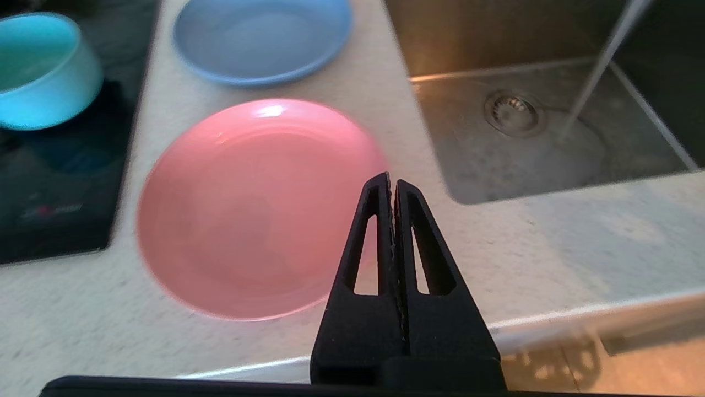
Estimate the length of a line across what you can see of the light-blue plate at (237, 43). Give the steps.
Physical span: about 18.6 cm
Endpoints: (175, 43), (345, 43)
Span in the image = 345 - 175 = 170 px
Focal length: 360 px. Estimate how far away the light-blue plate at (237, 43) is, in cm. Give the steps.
Distance = focal length * physical span / span in the image = 360 * 18.6 / 170 = 39.4 cm
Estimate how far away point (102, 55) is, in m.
0.417
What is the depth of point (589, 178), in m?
0.597
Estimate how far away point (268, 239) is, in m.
0.293
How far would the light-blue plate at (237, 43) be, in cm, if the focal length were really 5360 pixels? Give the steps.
Distance = focal length * physical span / span in the image = 5360 * 18.6 / 170 = 586.4 cm
